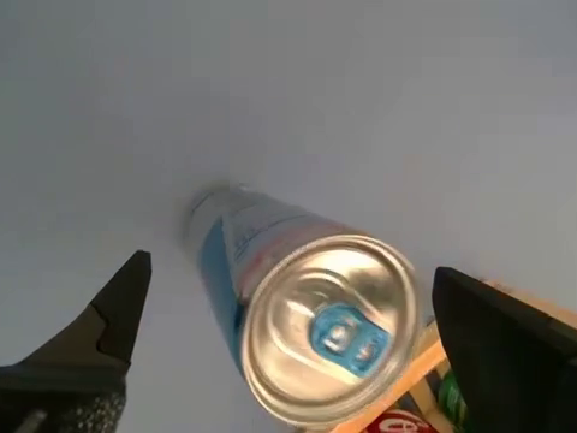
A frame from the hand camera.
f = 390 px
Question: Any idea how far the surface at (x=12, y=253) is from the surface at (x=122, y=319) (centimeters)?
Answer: 15.4 cm.

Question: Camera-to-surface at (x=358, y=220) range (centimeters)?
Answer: 26.7 cm.

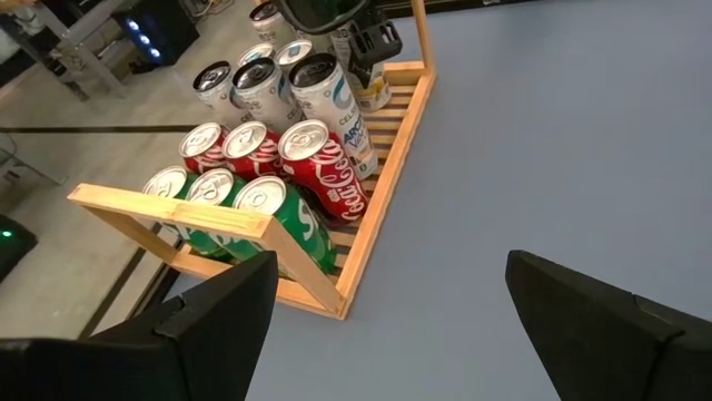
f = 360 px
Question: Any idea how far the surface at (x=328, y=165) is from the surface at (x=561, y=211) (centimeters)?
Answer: 23.6 cm.

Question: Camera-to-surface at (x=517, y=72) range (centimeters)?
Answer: 49.8 cm.

